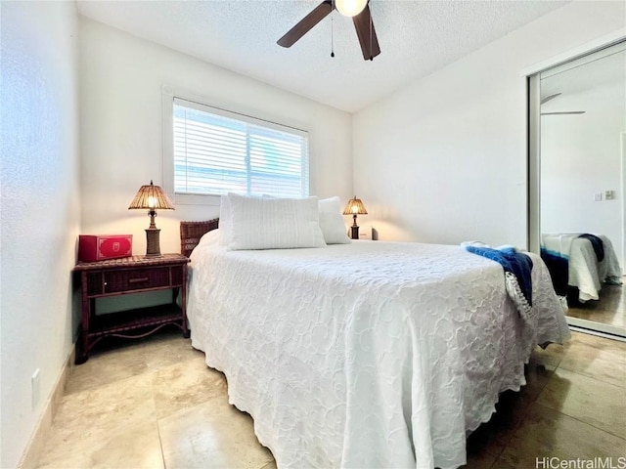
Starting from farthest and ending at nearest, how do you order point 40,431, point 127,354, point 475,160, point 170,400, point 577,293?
point 475,160 > point 577,293 > point 127,354 > point 170,400 > point 40,431

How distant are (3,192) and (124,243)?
1393 millimetres

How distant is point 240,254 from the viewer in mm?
1679

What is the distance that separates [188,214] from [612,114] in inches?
144

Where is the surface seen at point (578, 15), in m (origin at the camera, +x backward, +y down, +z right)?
(-2.07, -1.71, 2.07)

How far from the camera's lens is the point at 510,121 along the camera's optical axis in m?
2.47

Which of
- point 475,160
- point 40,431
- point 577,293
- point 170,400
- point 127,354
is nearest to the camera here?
point 40,431

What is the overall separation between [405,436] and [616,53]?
3.05 m

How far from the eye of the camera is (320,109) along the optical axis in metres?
3.64

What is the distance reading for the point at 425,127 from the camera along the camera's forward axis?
10.2ft

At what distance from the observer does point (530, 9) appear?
2160mm

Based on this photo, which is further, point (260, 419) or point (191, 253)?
point (191, 253)

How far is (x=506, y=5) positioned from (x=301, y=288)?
9.15ft

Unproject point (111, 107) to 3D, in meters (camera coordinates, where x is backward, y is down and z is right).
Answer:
(-2.23, -1.06, -1.69)

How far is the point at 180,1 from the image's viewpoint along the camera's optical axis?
2004 mm

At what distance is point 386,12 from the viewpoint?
2.12 meters

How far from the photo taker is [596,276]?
2.20 meters

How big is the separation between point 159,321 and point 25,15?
1.81 m

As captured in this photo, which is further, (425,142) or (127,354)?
(425,142)

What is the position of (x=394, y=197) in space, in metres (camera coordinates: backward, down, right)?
(-3.50, -0.48, 1.07)

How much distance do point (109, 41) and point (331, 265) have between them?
273cm

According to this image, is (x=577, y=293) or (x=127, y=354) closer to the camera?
(x=127, y=354)

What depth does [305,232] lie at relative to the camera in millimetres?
2039
